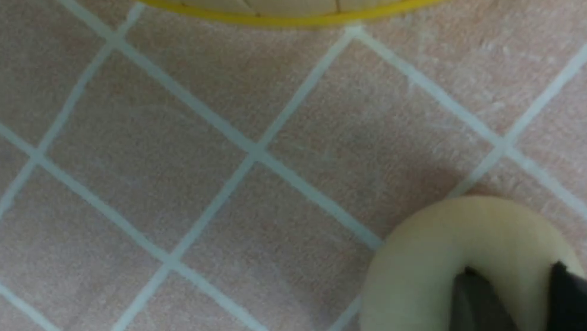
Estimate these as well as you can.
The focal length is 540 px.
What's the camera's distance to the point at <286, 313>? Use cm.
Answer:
Roughly 15.0 cm from the viewpoint.
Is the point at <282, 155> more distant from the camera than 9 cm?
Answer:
yes
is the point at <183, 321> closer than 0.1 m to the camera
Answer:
no
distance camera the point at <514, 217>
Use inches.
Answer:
4.6 in, roughly.
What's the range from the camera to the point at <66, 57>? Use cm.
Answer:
Close to 14.8 cm.
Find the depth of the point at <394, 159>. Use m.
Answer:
Estimated at 0.141 m.
